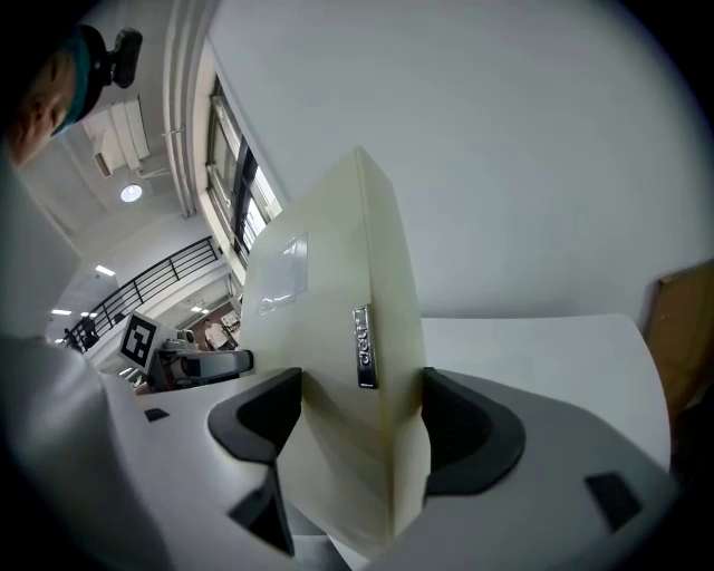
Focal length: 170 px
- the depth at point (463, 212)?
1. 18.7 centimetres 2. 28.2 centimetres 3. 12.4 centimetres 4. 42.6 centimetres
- 4
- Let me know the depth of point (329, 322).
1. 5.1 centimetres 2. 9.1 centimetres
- 2
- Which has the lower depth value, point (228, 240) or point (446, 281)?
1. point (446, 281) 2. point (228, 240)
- 1
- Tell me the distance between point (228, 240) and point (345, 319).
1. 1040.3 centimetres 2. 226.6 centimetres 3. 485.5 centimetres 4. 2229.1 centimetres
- 3
